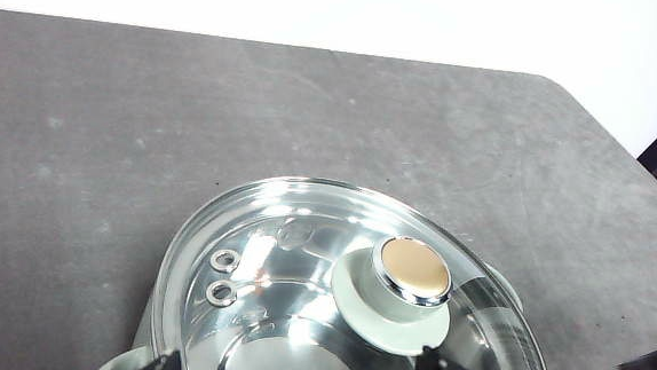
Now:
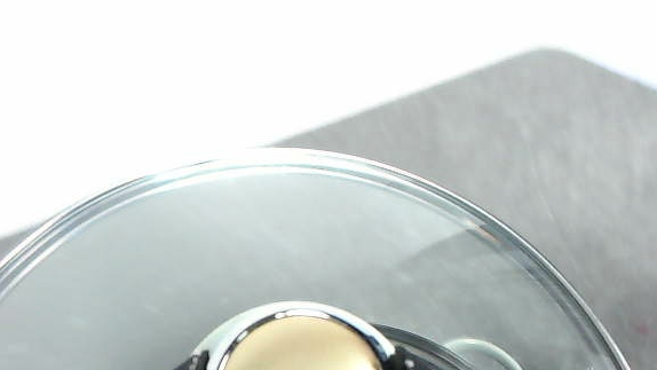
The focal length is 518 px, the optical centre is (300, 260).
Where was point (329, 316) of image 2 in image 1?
moved
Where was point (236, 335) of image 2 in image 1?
moved
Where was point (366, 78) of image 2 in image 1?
[399, 28]
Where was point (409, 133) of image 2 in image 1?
[421, 95]
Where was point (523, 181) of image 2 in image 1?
[508, 176]
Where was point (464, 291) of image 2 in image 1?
hidden
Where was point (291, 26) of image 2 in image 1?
out of view
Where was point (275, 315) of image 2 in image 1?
moved
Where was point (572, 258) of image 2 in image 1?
[535, 252]
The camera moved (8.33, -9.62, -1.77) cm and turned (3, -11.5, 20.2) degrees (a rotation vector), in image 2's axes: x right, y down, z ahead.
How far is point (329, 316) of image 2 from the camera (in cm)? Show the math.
Same point in image 1: it moved, so can't triangulate
Depth ≈ 12.0 cm
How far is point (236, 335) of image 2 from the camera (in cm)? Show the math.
Same point in image 1: it moved, so can't triangulate
Depth ≈ 11.8 cm
